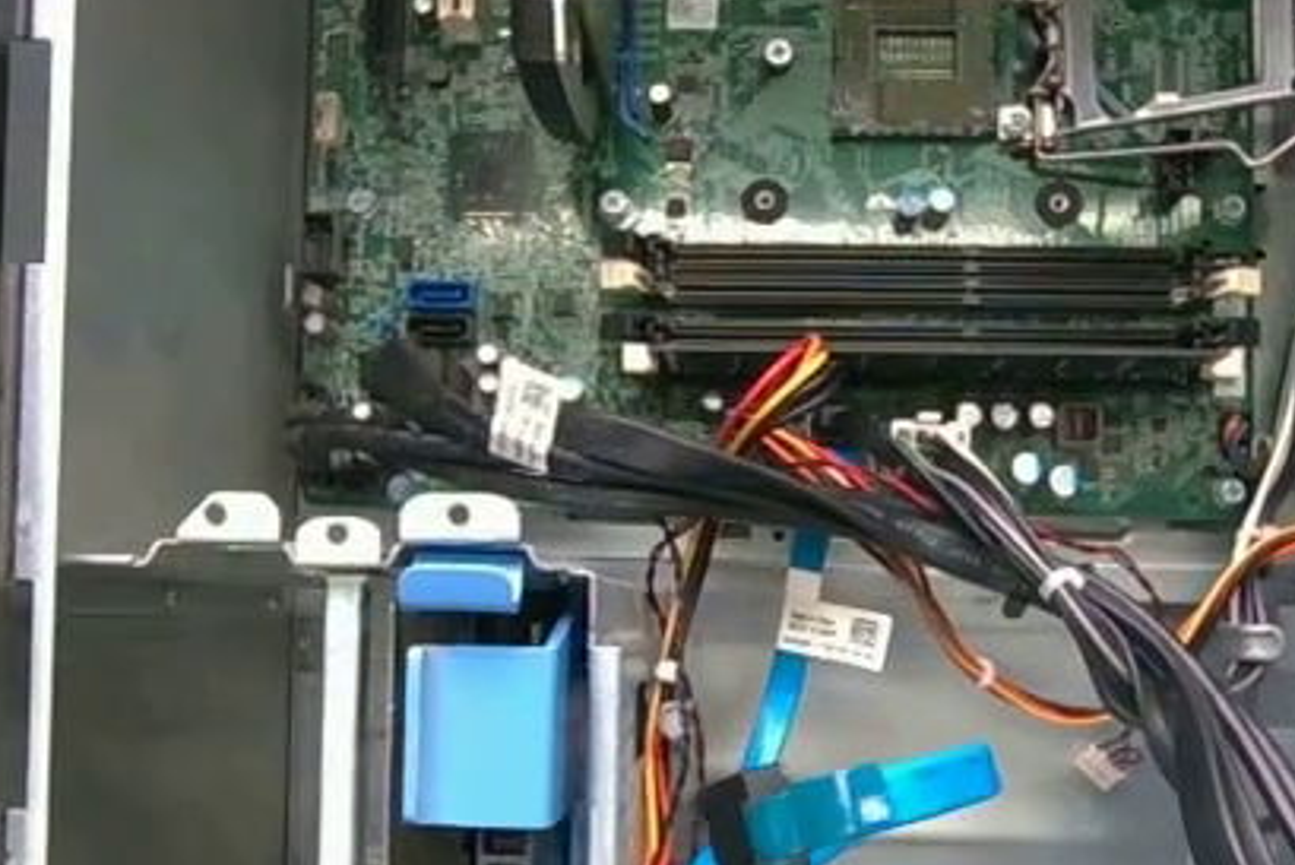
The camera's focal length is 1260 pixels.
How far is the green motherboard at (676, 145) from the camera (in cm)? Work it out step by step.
Physical span ≈ 23.9 cm
Endpoints: (312, 131), (1242, 167)
Span in pixels = √((1242 - 312)² + (167 - 131)²) = 931 px
Distance = focal length · physical span / span in pixels = 1260 · 23.9 / 931 = 32.3 cm
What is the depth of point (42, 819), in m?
0.174
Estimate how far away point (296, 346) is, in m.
0.323
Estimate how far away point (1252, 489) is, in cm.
31.2
